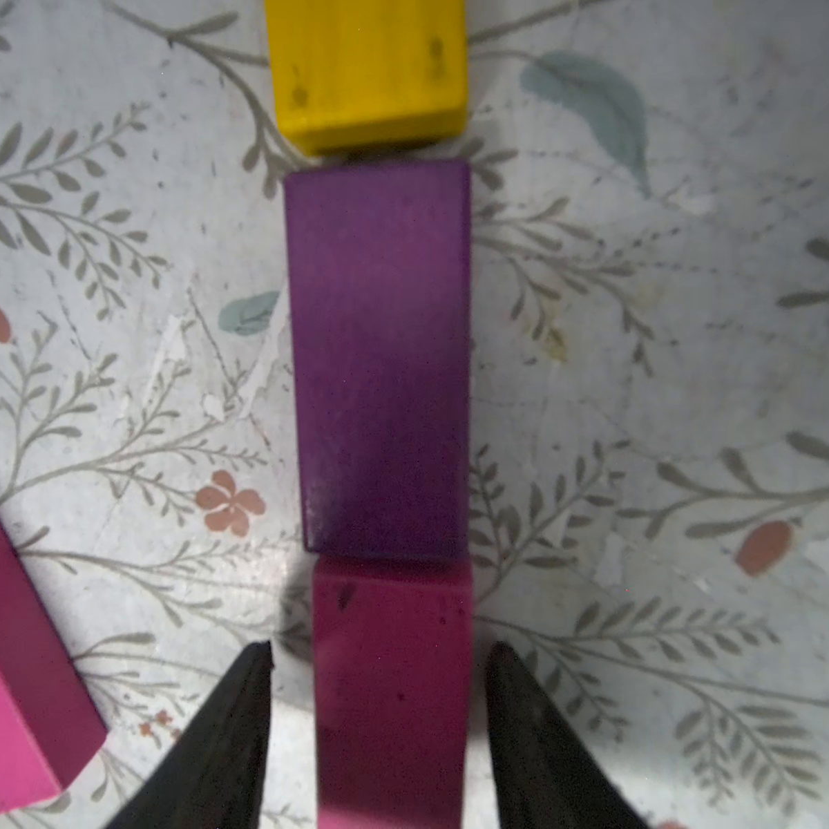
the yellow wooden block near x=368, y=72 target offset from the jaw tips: Left by 3 millimeters / up by 98 millimeters / forward by 17 millimeters
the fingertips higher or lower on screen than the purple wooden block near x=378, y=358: Lower
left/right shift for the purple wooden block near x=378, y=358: Left by 1 millimeter
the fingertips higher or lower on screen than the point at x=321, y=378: Lower
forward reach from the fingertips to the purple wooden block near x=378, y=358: 6 millimeters
